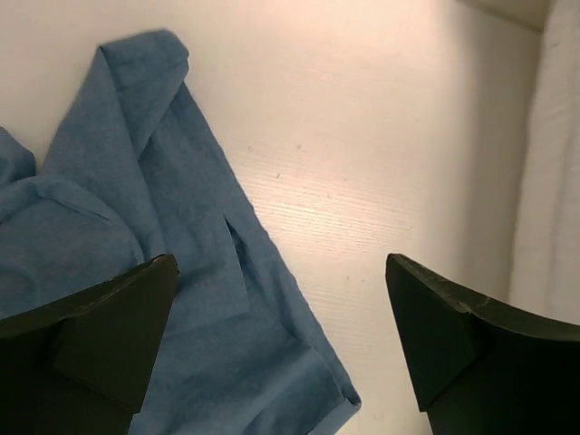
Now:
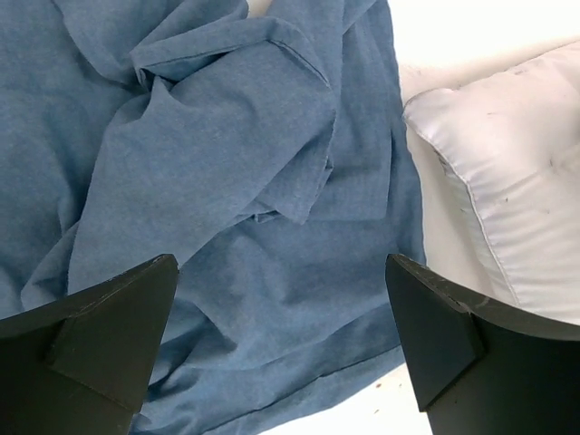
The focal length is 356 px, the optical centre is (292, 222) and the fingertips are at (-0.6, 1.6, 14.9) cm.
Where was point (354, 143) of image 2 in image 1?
[195, 245]
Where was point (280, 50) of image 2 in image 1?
[55, 202]
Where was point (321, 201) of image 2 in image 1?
[175, 316]
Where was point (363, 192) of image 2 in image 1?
[216, 293]
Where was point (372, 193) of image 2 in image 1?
[226, 291]
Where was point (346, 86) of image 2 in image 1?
[169, 193]
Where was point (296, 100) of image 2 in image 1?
[78, 251]
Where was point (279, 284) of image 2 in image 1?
[154, 415]
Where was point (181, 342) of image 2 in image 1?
out of view
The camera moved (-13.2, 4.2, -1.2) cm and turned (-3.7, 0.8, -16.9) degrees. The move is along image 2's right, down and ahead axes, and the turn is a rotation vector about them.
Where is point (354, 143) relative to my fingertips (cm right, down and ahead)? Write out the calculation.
Match in image 1: (195, 245)
Lens distortion: small
Corrected for the turn = (195, 245) rotated by (3.7, -0.8, 16.9) degrees = (191, 192)
Disparity in x = 191 - 354 = -163 px
Pixels from centre = 191 - 292 = -101 px
Depth = (focal length × move right - pixels from centre × move ahead) / disparity = (356 × (-13.2) - (-101) × (-1.2)) / (-163) = (-4699.2 - 121.2) / (-163) = -4820.4 / (-163) = 29.6 cm
Right of the camera = (x - centre x) × depth / focal length = (354 - 292) × 29.6 / 356 = 5.2 cm
Down from the camera = (y - centre y) × depth / focal length = (143 - 222) × 29.6 / 356 = -6.6 cm
From the fingertips = (right, down, depth) - fingertips = (5.2, -6.6, 29.6) - (-0.6, 1.6, 14.9) = (5.8, -8.2, 14.7) cm
Between the fingers? no
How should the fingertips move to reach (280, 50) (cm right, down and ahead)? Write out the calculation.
Match in image 1: (55, 202)
Lens distortion: small
Corrected for the turn = (55, 202) rotated by (3.7, -0.8, 16.9) degrees = (65, 108)
Disparity in x = 65 - 280 = -215 px
Pixels from centre = 65 - 292 = -227 px
Depth = (focal length × move right - pixels from centre × move ahead) / disparity = (356 × (-13.2) - (-227) × (-1.2)) / (-215) = (-4699.2 - 272.4) / (-215) = -4971.6 / (-215) = 23.1 cm
Right of the camera = (x - centre x) × depth / focal length = (280 - 292) × 23.1 / 356 = -0.8 cm
Down from the camera = (y - centre y) × depth / focal length = (50 - 222) × 23.1 / 356 = -11.2 cm
From the fingertips = (right, down, depth) - fingertips = (-0.8, -11.2, 23.1) - (-0.6, 1.6, 14.9) = (-0.2, -12.8, 8.2) cm
Between the fingers? no
